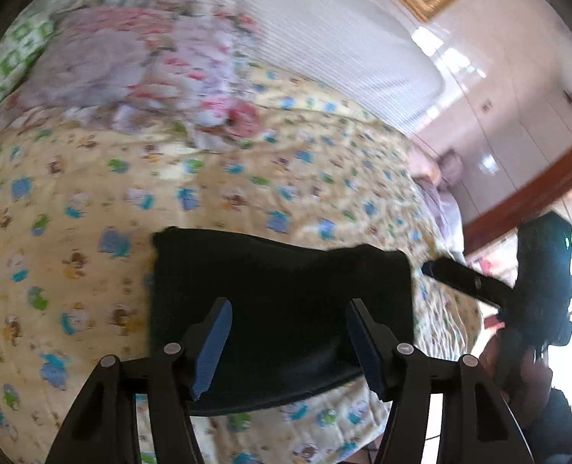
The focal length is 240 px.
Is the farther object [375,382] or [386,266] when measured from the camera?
[386,266]

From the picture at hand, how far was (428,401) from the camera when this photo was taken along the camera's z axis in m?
0.044

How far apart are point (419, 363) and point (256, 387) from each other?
125 mm

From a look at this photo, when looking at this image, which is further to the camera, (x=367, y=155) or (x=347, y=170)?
(x=367, y=155)

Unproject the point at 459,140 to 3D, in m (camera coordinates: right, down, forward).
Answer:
(1.103, -0.598, 1.126)

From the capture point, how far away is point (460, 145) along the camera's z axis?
117.1 cm

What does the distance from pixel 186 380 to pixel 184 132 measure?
31.4 cm

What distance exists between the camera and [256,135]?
0.352 meters

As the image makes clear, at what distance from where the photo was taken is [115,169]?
8.38 inches

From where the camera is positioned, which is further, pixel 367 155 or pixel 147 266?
pixel 367 155

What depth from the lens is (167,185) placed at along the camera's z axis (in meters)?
0.253

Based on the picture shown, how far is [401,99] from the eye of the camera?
606mm

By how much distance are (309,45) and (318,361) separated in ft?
1.925

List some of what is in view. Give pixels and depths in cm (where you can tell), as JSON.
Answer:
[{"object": "yellow cartoon-print quilt", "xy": [102, 198], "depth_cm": 19.5}, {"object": "black pants", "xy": [277, 290]}]

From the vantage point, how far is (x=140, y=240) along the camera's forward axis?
8.10 inches

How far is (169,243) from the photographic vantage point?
180 millimetres

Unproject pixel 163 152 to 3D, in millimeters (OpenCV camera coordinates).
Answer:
(-156, -102, 260)

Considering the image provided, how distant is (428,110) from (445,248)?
1.711 feet
